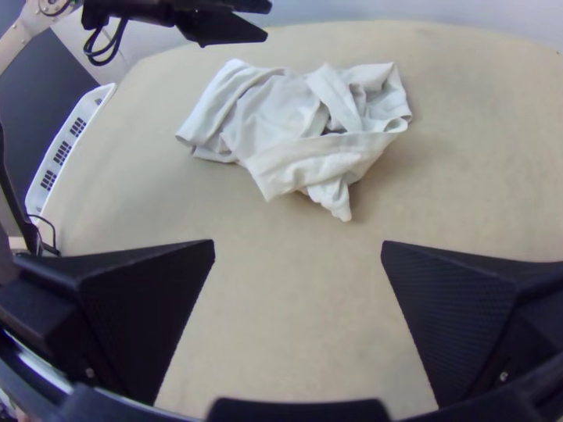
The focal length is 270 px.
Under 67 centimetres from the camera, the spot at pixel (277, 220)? yes
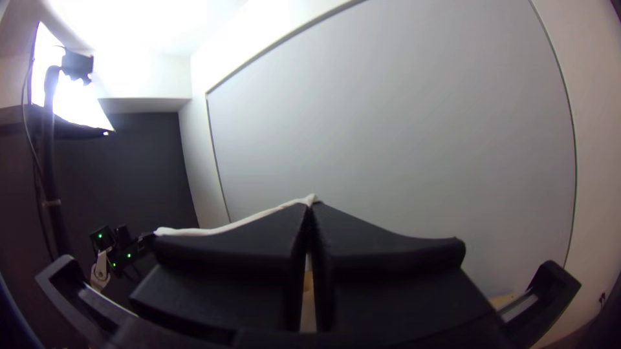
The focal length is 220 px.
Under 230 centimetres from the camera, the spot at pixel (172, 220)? yes
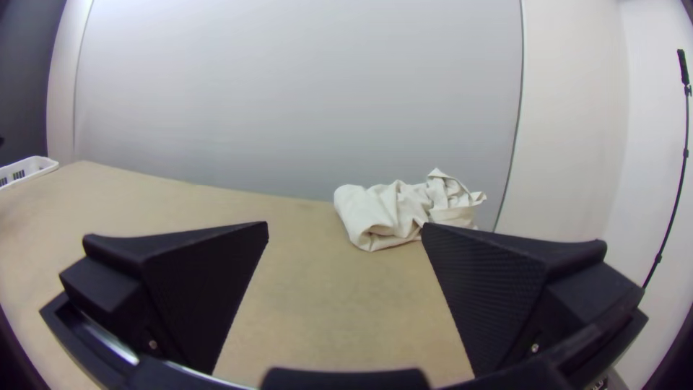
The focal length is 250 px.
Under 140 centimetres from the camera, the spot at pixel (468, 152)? yes
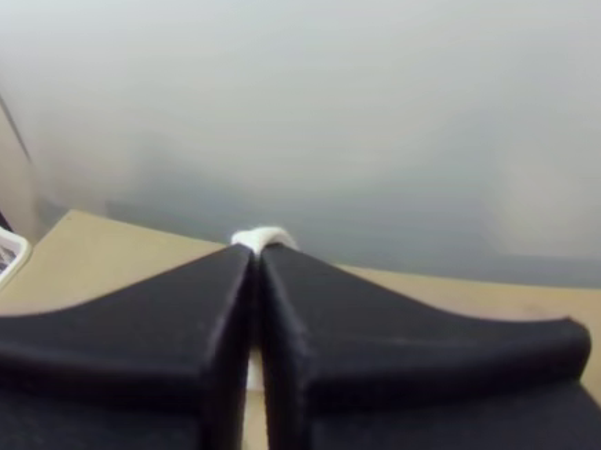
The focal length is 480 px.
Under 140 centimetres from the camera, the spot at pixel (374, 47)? yes
